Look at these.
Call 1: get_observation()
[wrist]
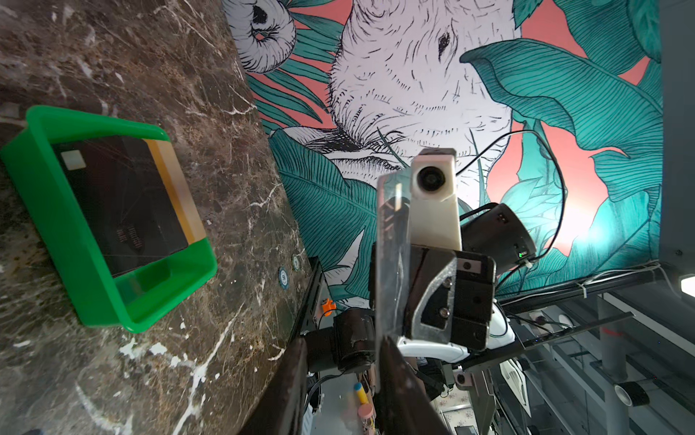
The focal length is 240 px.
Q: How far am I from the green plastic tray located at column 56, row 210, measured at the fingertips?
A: Roughly 6.7 inches.
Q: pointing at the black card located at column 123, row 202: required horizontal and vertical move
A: Left 5.8 inches / up 0.6 inches.
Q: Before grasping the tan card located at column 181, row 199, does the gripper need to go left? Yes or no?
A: Yes.
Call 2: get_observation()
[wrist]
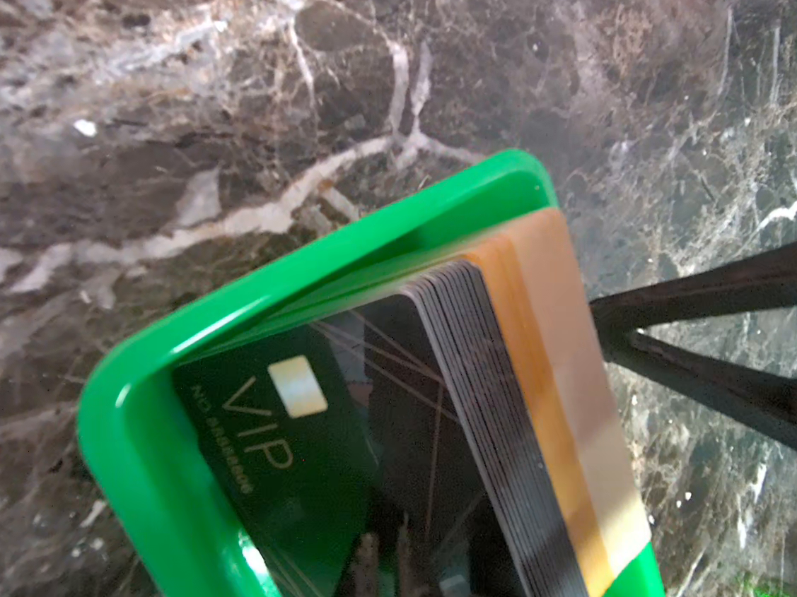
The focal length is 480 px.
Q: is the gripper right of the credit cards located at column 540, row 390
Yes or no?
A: No.
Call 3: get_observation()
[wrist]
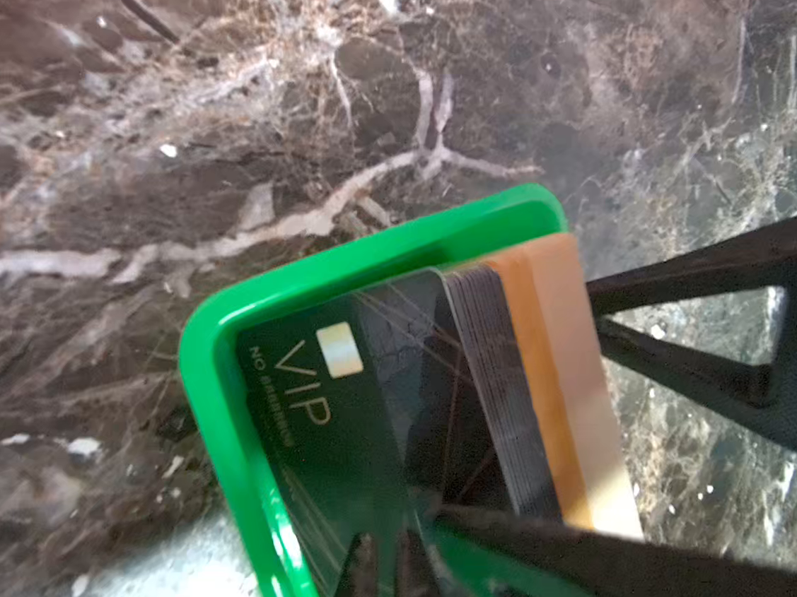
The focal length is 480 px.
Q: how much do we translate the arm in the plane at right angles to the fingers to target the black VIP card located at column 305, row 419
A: Left 0.7 inches / up 0.3 inches.
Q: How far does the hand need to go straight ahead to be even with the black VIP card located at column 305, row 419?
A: Roughly 1.2 inches.
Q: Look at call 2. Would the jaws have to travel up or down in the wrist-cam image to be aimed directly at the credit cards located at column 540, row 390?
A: Up.
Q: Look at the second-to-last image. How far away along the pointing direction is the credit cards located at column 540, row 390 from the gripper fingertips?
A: Roughly 0.6 inches.
